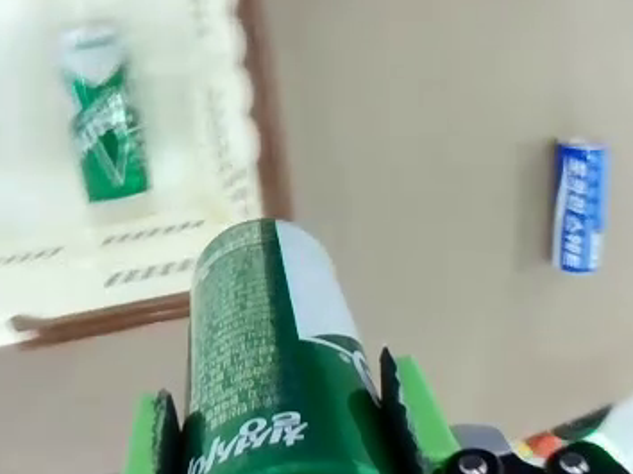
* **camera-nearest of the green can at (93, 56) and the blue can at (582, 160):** the green can
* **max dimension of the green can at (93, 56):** 0.13 m
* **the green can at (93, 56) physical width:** 0.04 m
